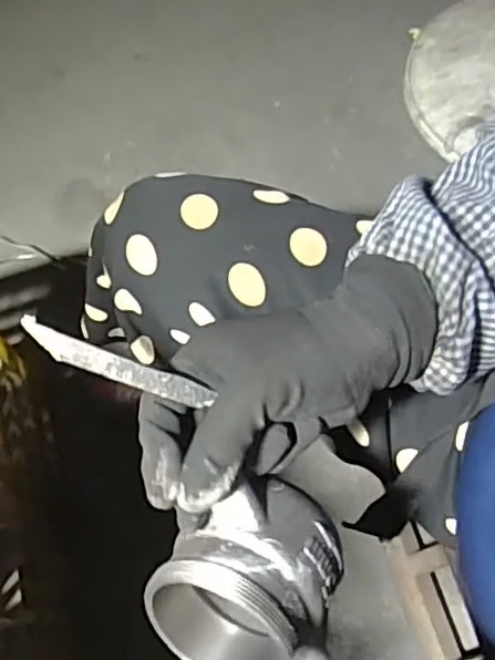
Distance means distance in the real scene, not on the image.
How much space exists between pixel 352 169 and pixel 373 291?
74.2cm

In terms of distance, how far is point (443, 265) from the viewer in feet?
1.105

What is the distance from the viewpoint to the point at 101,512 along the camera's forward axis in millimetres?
781

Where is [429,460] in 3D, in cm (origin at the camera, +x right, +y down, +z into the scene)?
(11.9, 8.5, 45.5)

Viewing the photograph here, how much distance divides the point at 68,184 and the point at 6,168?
97 mm

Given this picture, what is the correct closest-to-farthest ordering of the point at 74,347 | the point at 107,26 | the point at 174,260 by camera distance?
the point at 74,347 → the point at 174,260 → the point at 107,26

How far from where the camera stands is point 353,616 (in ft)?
2.551

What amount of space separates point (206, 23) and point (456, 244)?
3.297 ft

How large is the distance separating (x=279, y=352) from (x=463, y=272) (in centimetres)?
10.1

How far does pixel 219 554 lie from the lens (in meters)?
0.321

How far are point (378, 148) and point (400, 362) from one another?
764mm

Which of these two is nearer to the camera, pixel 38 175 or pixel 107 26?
pixel 38 175

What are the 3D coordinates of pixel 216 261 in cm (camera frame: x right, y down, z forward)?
(-2.0, -4.5, 45.0)

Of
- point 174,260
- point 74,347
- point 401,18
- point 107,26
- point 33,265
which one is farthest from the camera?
point 107,26

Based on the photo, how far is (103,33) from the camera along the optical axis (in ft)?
4.154

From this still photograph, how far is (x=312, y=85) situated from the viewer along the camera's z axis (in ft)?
3.768

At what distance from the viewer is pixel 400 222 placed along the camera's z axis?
0.357 metres

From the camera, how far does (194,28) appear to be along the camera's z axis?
1193 mm

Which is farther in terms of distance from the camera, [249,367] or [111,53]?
[111,53]

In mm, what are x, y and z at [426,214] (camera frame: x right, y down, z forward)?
(90, -58, 346)

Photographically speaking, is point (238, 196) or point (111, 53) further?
point (111, 53)

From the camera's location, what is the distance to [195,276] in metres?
0.452

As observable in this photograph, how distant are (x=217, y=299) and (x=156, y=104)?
801mm
